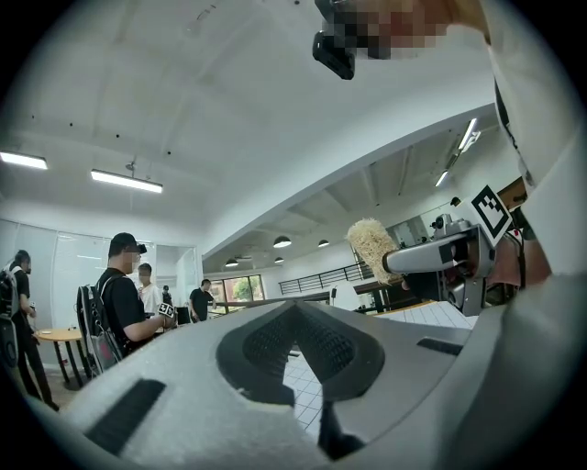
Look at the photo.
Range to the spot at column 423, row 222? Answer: 533 centimetres.
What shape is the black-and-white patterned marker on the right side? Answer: A flat square, tilted like a diamond
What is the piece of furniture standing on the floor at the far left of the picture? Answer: It is a small round wooden-topped table with dark legs.
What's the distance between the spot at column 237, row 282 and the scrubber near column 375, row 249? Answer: 805 centimetres.
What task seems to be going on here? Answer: Handling a scrubber with a gripper
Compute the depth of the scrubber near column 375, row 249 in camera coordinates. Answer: 16 centimetres.
